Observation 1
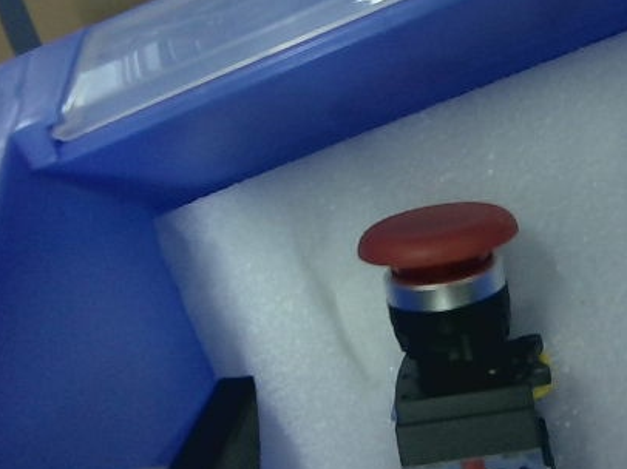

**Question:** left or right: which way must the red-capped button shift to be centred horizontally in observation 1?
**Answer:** Left

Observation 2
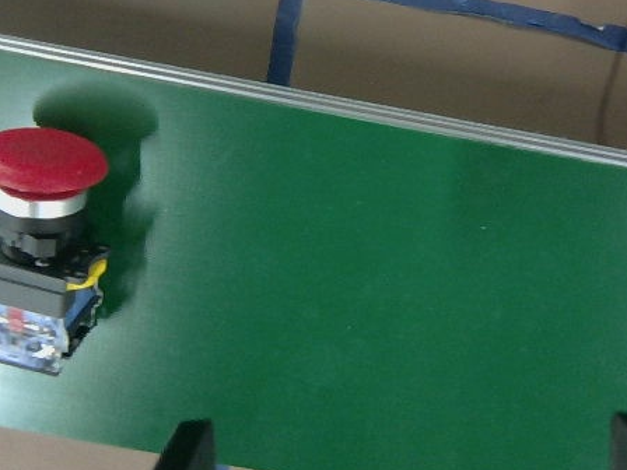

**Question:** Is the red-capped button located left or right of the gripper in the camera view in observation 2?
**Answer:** Left

